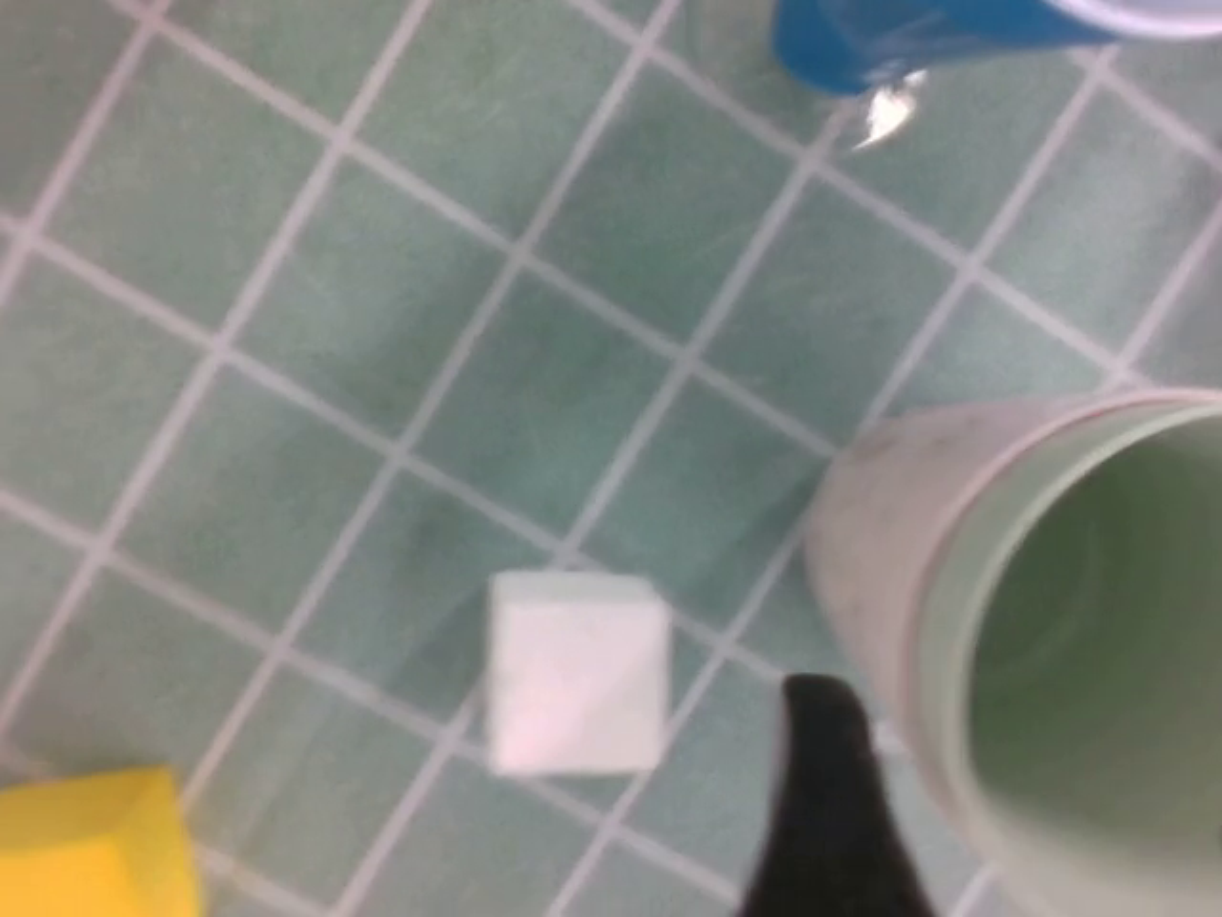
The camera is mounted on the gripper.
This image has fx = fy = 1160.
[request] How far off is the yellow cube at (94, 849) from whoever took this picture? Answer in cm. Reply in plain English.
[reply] Estimated at 20.9 centimetres.
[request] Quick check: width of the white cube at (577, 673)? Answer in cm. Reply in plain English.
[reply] Around 3.5 centimetres across.
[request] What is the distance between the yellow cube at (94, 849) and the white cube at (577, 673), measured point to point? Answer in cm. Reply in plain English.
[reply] Best guess: 9.1 centimetres.
